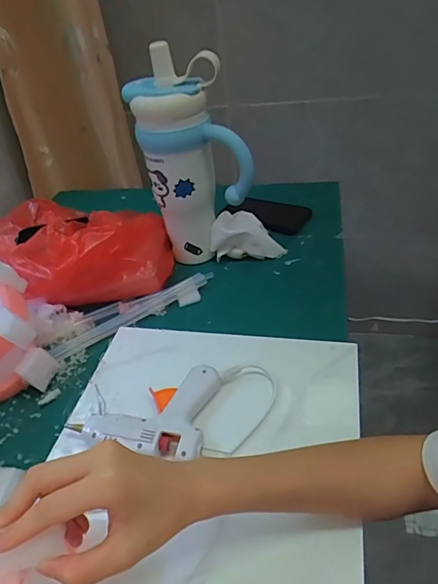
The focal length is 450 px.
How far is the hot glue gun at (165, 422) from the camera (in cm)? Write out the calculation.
Edges: (80, 438), (219, 374)
True size ≈ 15.9 cm
Size in the image = √((219 − 80)² + (438 − 374)²) = 153 px
Distance = focal length × true size / size in the image = 450 × 15.9 / 153 = 46.8 cm
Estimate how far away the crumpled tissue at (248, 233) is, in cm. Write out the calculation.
Edges: (210, 250), (287, 250)
True size ≈ 11.6 cm
Size in the image = 287 − 210 = 77 px
Distance = focal length × true size / size in the image = 450 × 11.6 / 77 = 67.8 cm
